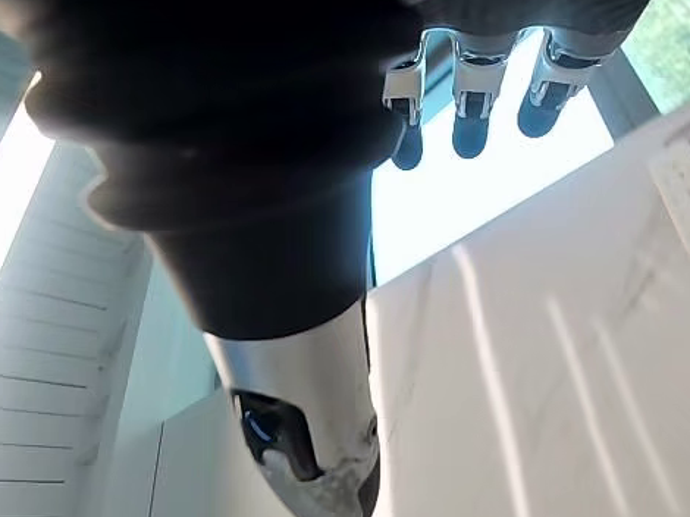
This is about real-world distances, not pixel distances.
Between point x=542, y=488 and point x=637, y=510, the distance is 15.1 cm.
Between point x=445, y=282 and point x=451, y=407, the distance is 30.7 cm.
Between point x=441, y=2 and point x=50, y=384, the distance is 287.1 cm.
